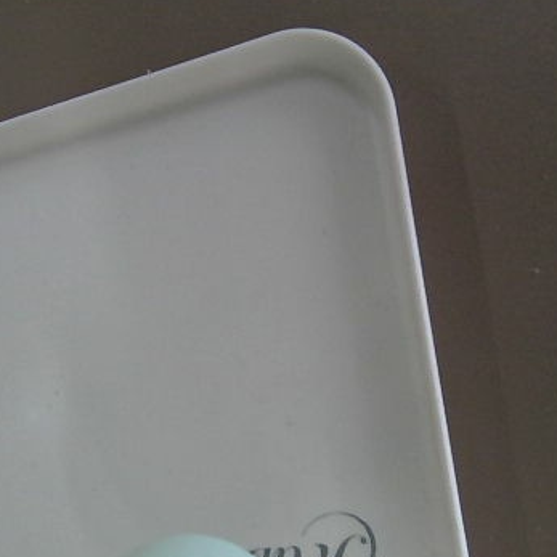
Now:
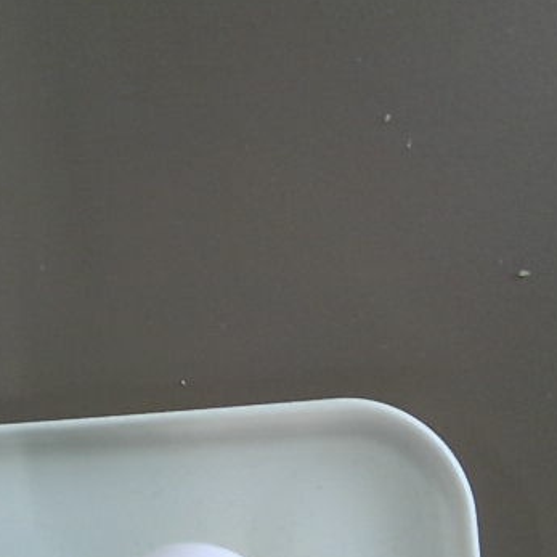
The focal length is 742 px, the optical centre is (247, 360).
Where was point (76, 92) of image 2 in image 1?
out of view
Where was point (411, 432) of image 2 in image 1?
[342, 56]
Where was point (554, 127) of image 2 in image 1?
out of view
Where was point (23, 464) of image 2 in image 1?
[20, 171]
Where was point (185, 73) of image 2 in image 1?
out of view
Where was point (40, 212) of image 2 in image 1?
out of view
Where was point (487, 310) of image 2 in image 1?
out of view
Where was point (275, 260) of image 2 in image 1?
out of view
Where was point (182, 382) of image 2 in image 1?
[149, 70]
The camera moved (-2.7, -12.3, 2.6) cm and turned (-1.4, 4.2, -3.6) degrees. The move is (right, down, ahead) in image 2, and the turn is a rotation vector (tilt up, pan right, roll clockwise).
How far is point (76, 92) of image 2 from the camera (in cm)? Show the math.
In image 1: out of view, so can't triangulate
Depth by eye ≈ 25.0 cm
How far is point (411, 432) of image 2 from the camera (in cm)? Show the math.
In image 1: (342, 56)
Lens distortion: small
Without the rotation = (342, 56) rotated by (1.4, -4.2, 3.6) degrees = (307, 42)
Shift in y = 42 - 432 = -390 px
Pixels from centre = 42 - 360 = -318 px
Depth = (focal length * move down - pixels from centre * move ahead) / shift = (742 * (-12.3) - (-318) * 2.6) / (-390) = (-9126.6 - (-826.8)) / (-390) = -8299.8 / (-390) = 21.3 cm
